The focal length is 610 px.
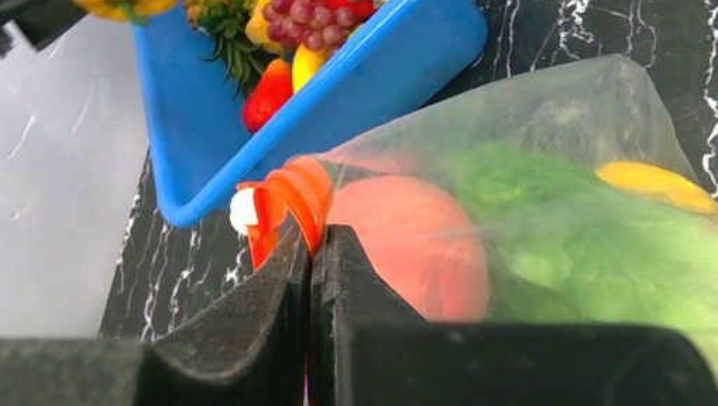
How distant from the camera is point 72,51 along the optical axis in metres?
0.753

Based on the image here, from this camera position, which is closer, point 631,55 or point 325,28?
point 631,55

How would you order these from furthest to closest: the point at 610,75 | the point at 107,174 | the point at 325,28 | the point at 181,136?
1. the point at 107,174
2. the point at 181,136
3. the point at 325,28
4. the point at 610,75

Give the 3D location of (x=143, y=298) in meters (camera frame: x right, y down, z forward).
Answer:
(-0.255, 0.112, 0.725)

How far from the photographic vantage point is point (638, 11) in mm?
401

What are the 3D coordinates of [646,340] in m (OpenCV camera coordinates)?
(0.016, 0.008, 0.036)

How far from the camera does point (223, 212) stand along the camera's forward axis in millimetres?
657

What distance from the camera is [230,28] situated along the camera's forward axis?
2.051 feet

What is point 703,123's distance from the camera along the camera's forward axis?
1.179 ft

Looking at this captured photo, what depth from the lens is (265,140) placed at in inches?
16.83

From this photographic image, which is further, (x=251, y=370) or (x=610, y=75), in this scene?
(x=610, y=75)

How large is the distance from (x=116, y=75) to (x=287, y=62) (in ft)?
1.059

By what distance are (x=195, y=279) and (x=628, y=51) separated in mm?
478

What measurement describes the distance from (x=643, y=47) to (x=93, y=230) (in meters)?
0.684

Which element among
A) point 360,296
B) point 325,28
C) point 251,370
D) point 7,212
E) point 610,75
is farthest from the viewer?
point 7,212

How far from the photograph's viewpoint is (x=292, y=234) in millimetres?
131

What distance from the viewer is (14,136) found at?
2.351 ft

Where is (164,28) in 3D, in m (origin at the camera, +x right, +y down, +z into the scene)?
(-0.208, -0.187, 0.640)

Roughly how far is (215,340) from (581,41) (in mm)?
406

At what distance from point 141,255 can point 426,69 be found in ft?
1.529

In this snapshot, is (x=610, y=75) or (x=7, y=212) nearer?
(x=610, y=75)

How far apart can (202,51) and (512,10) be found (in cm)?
34.5

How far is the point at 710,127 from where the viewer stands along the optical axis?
0.357 meters
